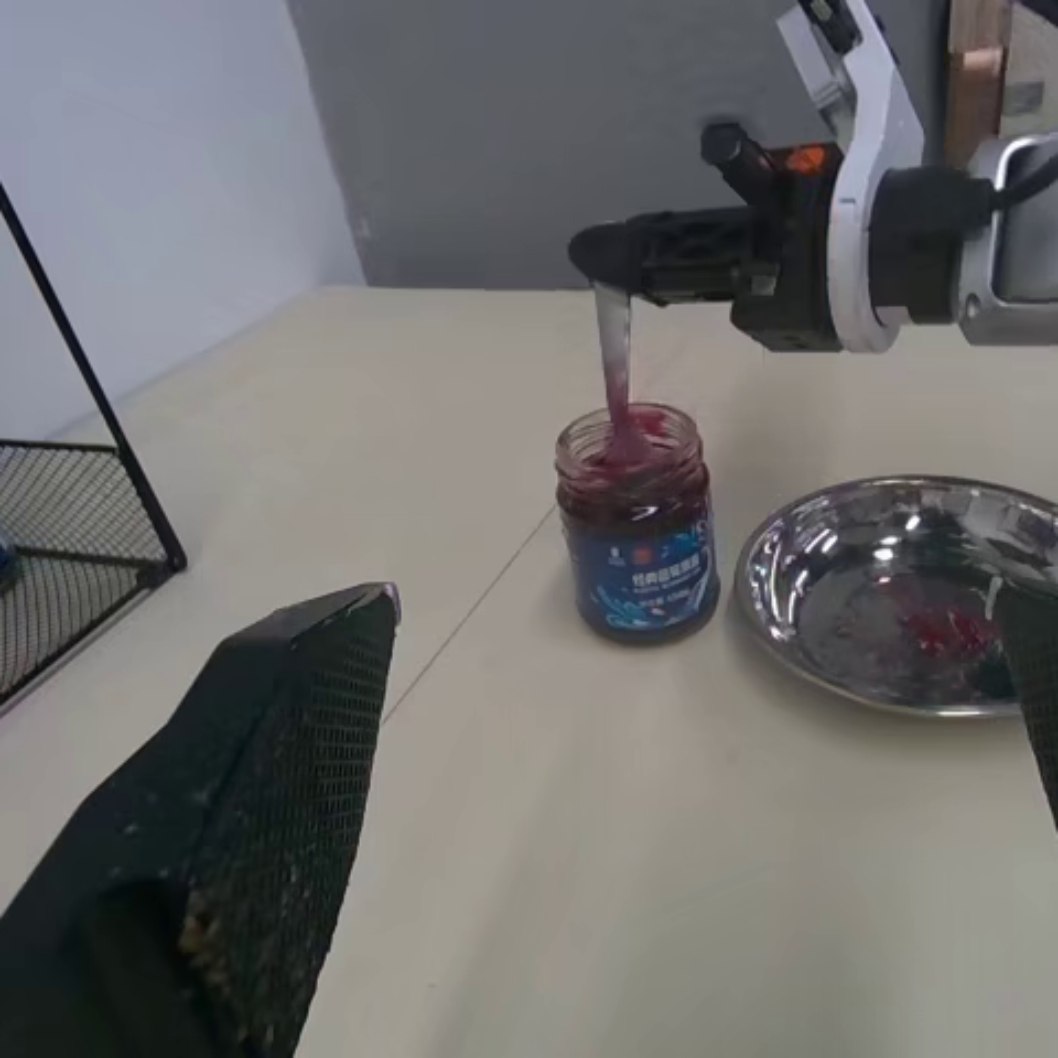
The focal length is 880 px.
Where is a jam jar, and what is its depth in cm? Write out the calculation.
Position in the image: (638, 519)
Edges: (565, 531), (710, 516)
Span in the image = sqrt((710 - 565)**2 + (531 - 516)**2) = 146 px
Actual span ~ 5.3 cm
Depth = focal length * actual span / span in the image = 880 * 5.3 / 146 = 31.9 cm
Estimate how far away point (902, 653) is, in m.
0.314
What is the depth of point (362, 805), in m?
0.091
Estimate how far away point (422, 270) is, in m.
0.837
